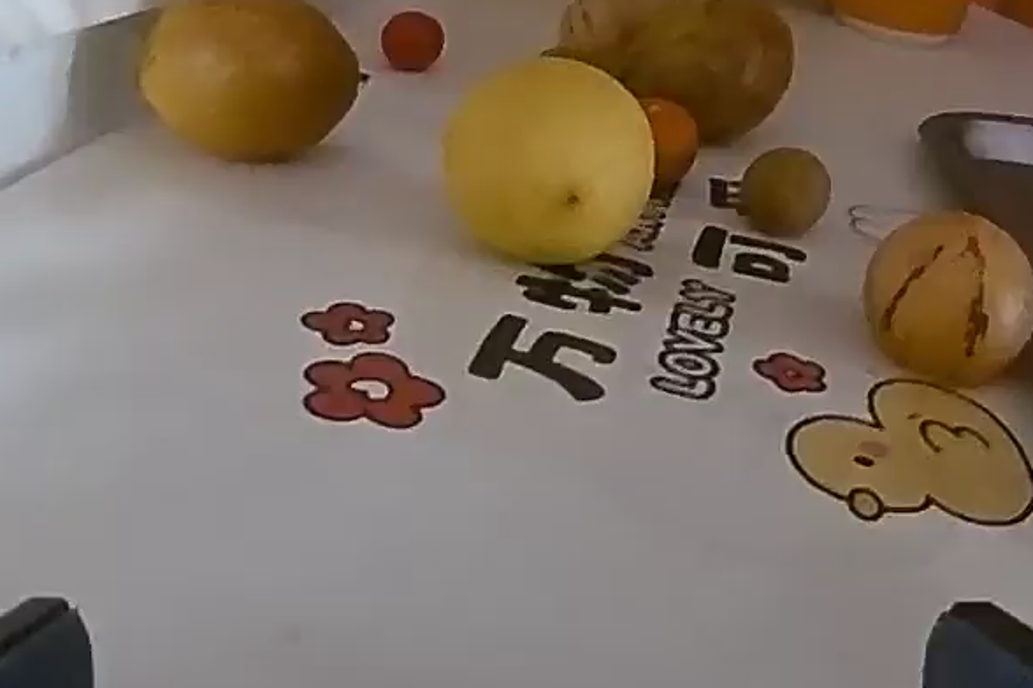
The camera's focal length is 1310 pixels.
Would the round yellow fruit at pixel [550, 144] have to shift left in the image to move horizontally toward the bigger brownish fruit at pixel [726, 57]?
No.
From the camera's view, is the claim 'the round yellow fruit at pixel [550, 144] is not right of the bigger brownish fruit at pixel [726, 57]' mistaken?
No.
